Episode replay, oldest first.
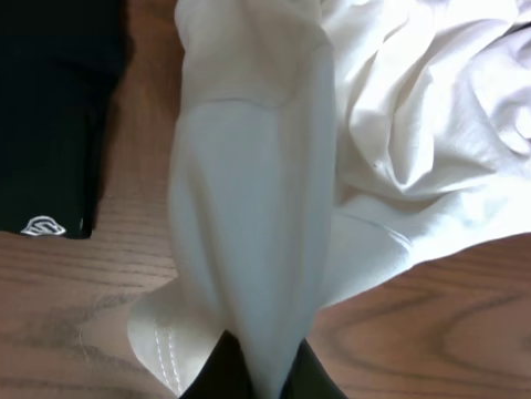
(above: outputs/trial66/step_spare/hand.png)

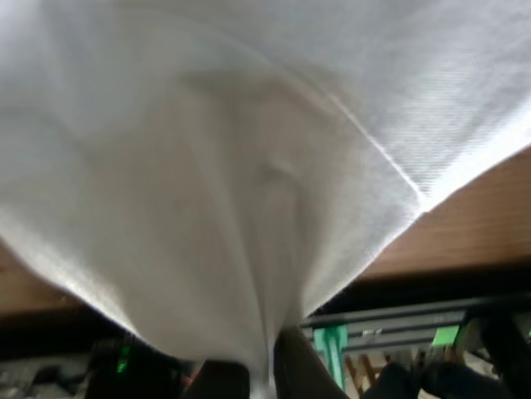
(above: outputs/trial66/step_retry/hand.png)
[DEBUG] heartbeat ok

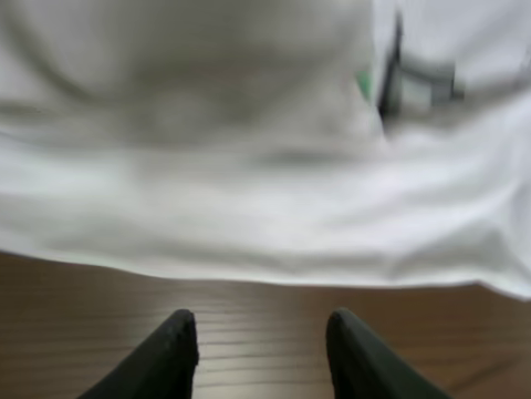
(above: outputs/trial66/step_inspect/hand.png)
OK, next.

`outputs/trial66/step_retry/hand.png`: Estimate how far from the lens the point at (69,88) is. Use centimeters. 13.6
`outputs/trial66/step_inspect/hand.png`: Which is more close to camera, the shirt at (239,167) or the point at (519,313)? shirt at (239,167)
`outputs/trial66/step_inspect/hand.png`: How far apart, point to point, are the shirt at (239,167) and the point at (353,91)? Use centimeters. 6.9
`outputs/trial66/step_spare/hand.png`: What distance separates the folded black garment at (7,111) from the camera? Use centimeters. 18.9
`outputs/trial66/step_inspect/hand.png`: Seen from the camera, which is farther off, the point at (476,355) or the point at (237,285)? point at (476,355)
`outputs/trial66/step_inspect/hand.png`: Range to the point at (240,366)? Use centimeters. 19.2
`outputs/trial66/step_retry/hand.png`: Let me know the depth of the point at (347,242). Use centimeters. 17.7
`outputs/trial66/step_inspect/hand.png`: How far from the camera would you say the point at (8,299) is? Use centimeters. 16.1
